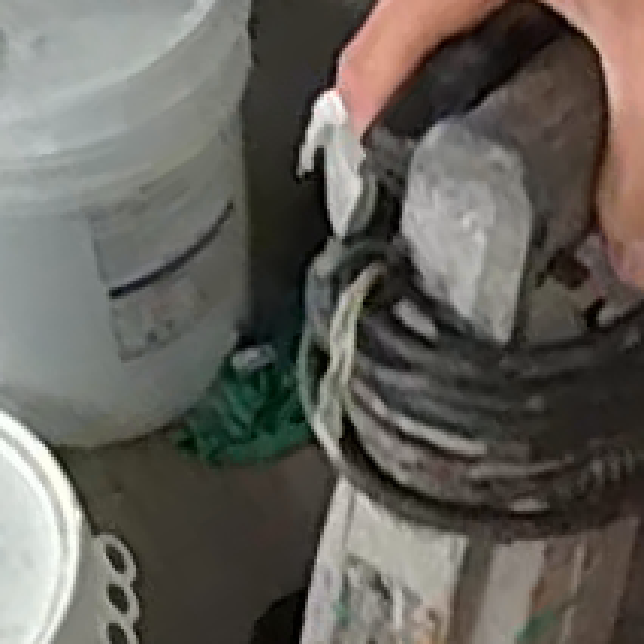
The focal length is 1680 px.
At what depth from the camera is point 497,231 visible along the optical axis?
1.155 ft

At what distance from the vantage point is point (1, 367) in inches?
55.30

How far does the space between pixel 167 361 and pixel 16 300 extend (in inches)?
6.41

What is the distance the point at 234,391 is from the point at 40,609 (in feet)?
2.115

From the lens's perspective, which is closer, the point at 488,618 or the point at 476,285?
the point at 476,285

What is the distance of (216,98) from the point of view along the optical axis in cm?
130.5

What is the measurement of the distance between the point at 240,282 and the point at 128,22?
0.900 ft

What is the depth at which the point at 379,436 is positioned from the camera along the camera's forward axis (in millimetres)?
391

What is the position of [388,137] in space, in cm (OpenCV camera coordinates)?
(1.5, -4.1, 37.4)

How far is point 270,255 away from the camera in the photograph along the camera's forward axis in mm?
1489

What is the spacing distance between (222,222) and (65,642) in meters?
0.530

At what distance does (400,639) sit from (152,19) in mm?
888

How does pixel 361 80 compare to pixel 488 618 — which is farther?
pixel 488 618

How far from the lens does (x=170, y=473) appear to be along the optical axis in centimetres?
136.9

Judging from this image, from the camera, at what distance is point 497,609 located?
43.2 centimetres

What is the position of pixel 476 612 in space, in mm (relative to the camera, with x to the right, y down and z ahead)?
(40, 74, 430)

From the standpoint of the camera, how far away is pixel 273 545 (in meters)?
1.306

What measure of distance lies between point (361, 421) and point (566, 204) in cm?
7.1

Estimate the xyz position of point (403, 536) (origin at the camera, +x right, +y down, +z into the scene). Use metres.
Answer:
(0.020, 0.054, 0.419)

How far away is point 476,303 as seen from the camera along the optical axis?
366 millimetres
